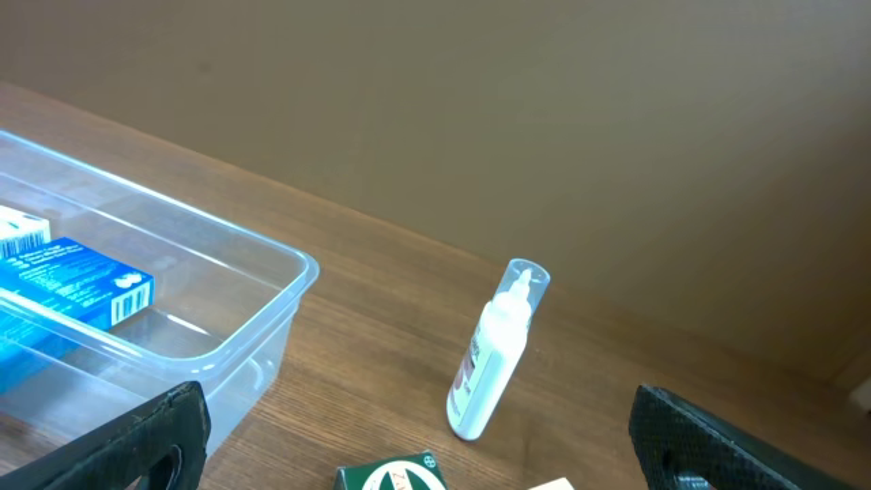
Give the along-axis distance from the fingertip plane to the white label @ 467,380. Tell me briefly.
Around 7.1 inches to go.
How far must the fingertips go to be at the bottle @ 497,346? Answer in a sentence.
The bottle @ 497,346 is 8.2 inches away.
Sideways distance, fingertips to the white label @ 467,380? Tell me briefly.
1.0 inches to the right, approximately.
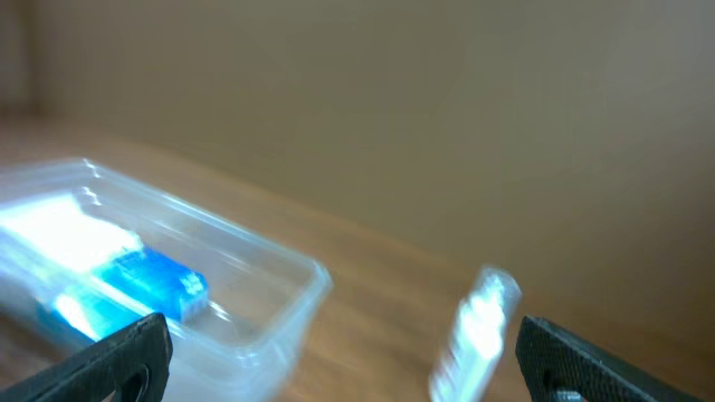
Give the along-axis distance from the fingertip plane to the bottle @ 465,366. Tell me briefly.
Around 5.6 inches to go.
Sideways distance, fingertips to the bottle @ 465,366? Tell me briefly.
3.6 inches to the right, approximately.
